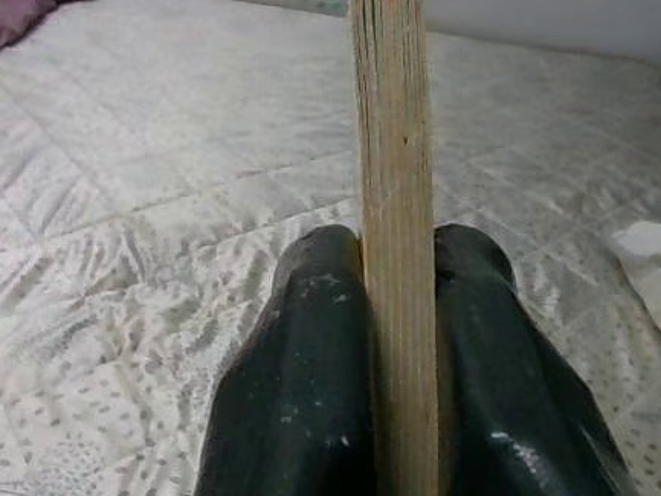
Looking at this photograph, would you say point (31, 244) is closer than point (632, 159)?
Yes

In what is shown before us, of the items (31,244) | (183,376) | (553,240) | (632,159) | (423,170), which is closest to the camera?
(423,170)

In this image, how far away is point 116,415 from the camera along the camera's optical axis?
0.495m

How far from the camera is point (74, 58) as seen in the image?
98.6cm

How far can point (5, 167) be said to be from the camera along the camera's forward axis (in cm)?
74.0

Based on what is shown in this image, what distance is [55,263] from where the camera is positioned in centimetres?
62.2

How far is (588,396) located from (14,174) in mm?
783

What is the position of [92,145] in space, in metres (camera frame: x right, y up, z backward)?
(-0.305, 0.132, -0.797)

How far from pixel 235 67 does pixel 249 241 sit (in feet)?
1.522

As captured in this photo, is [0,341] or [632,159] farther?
[632,159]

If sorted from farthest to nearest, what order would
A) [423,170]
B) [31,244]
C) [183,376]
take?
[31,244]
[183,376]
[423,170]

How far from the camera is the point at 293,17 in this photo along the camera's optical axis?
1261mm

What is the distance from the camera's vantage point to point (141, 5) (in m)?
1.211

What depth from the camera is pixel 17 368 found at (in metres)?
0.521

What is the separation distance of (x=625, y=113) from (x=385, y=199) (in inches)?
44.94

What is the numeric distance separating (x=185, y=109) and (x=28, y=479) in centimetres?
58.2

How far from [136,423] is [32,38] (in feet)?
2.636

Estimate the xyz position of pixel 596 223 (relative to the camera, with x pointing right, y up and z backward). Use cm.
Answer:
(34.2, 3.2, -78.9)

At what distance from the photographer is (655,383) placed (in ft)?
1.933

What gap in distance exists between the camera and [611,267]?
0.721 metres

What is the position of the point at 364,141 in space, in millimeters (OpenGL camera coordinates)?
(4, 13, -77)

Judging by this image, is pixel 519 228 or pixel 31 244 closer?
pixel 31 244

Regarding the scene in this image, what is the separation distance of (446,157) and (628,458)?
0.476m
